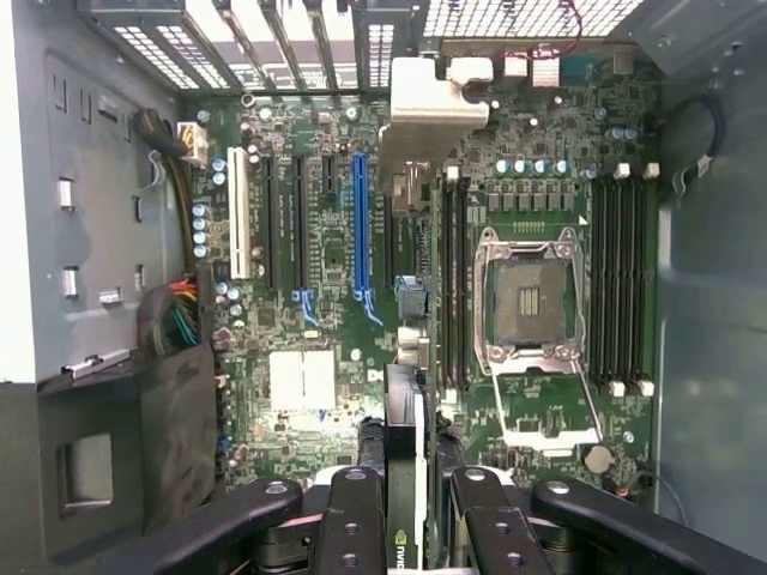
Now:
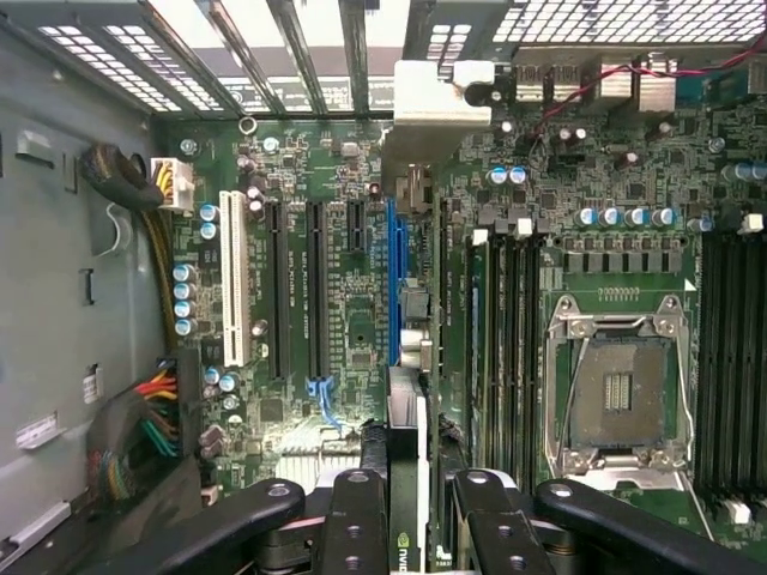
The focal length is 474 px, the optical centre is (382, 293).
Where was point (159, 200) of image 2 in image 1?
[185, 151]
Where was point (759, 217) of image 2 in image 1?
[626, 165]
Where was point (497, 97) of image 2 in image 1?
hidden
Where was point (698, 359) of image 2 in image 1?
[590, 277]
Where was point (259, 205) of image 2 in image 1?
[257, 158]
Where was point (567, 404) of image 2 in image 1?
[490, 310]
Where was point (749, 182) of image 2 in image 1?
[625, 142]
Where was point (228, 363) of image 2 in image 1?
[234, 276]
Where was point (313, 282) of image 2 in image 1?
[297, 217]
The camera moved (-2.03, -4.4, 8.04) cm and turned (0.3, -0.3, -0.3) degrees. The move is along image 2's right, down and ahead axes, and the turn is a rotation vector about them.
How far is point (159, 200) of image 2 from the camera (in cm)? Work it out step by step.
Same point in image 1: (185, 151)
Lens distortion: small
With the camera's turn undone = (185, 151) rotated by (-0.3, 0.3, 0.3) degrees = (189, 153)
Disparity in y = 153 - 200 = -47 px
Pixels from centre = 153 - 293 = -140 px
Depth = (focal length * move down - pixels from centre * move ahead) / disparity = (474 * (-4.4) - (-140) * 8.04) / (-47) = (-2085.6 - (-1125.6)) / (-47) = -960 / (-47) = 20.4 cm
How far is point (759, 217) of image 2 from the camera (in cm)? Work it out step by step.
Same point in image 1: (626, 165)
Lens distortion: small
With the camera's turn undone = (626, 165) rotated by (-0.3, 0.3, 0.3) degrees = (629, 169)
Disparity in x = 629 - 759 = -130 px
Pixels from centre = 629 - 382 = 247 px
Depth = (focal length * move right - pixels from centre * move ahead) / disparity = (474 * (-2.03) - 247 * 8.04) / (-130) = (-962.22 - 1985.88) / (-130) = -2948.1 / (-130) = 22.7 cm
